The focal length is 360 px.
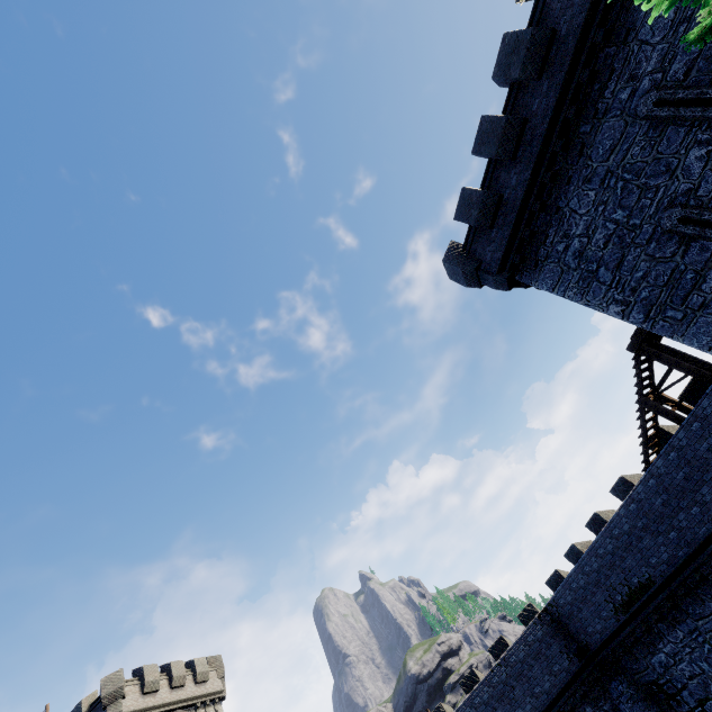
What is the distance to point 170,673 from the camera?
1181 inches

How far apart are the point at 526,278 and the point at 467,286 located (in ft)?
9.20

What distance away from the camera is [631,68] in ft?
35.8

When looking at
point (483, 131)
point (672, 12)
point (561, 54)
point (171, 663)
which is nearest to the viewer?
point (672, 12)

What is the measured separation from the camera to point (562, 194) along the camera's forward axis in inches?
513

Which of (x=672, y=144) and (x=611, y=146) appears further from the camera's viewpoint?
(x=611, y=146)

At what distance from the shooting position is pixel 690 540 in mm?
14067

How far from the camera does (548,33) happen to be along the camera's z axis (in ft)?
39.1

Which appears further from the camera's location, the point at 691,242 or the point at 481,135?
the point at 481,135

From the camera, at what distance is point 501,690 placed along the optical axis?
62.8ft

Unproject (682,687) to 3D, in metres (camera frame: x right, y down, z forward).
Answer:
(14.14, 14.33, 15.50)

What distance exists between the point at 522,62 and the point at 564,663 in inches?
1071

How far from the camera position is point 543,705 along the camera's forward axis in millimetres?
18091

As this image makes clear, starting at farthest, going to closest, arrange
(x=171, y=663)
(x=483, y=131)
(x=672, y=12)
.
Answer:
(x=171, y=663) → (x=483, y=131) → (x=672, y=12)

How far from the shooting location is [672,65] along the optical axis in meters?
10.2

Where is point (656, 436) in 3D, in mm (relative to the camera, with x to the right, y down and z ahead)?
(13835, 3704, 16473)

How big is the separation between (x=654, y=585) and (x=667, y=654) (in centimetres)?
345

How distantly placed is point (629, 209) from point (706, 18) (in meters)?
8.34

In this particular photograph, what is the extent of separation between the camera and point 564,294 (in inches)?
536

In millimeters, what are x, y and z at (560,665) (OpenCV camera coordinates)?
(10622, 15962, 18540)

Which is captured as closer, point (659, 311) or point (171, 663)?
point (659, 311)

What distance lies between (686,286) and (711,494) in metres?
8.40

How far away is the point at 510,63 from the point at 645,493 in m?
17.7
